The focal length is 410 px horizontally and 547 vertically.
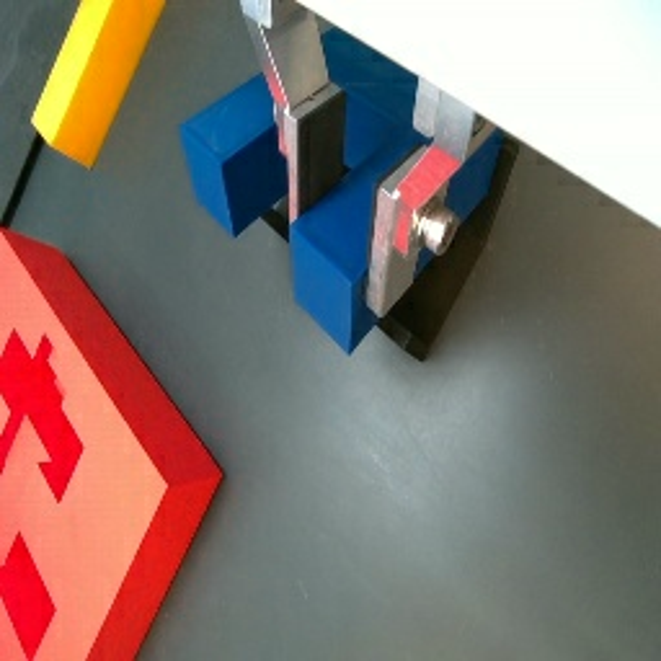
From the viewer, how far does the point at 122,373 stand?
273 millimetres

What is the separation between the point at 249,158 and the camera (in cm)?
19.0

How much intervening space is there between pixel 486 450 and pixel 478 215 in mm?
91

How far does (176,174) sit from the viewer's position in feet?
1.032

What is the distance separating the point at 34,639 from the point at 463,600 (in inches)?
10.49

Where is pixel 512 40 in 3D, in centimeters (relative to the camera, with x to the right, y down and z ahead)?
(2.9, -3.3, 6.1)

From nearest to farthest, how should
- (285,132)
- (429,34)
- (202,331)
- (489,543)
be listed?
(429,34) < (285,132) < (489,543) < (202,331)

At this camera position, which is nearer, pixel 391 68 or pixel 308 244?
pixel 308 244

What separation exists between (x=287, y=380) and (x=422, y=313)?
0.293 feet

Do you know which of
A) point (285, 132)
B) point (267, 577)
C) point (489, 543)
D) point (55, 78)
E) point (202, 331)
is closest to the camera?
point (285, 132)

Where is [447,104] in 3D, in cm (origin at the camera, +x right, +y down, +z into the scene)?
(3.3, -4.6, 10.7)

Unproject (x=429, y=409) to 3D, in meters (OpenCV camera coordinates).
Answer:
(0.058, 0.031, 0.221)

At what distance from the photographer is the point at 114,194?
1.120 feet

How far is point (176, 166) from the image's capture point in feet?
1.035

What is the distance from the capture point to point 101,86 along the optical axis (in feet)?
1.096

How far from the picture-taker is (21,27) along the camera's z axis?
0.361 m

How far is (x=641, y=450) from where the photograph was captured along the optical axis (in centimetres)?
18.1

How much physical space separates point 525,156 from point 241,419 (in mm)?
205

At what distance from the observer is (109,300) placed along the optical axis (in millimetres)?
330

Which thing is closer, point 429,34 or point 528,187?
point 429,34

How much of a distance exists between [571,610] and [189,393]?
241 mm

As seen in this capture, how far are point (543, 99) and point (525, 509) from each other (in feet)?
0.580

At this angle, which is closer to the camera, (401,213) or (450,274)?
(401,213)
